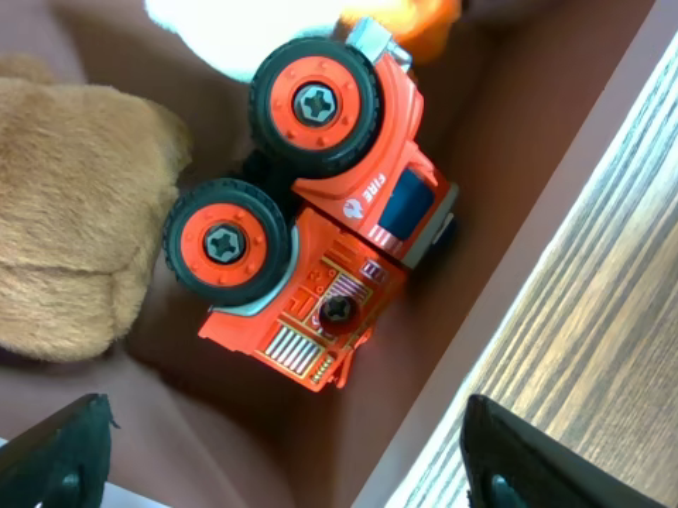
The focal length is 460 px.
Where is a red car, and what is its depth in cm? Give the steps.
Position in the image: (298, 239)
Endpoints: (230, 347), (409, 58)
Apparent size = √((409 - 230)² + (347 - 58)²) = 340 px
Real size ≈ 9.2 cm
Distance from the camera = focal length × real size / apparent size = 460 × 9.2 / 340 = 12.4 cm
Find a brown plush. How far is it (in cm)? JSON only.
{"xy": [7, 171], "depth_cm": 10.1}
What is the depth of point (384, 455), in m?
0.110
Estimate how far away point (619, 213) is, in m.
0.209
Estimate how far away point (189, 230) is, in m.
0.116
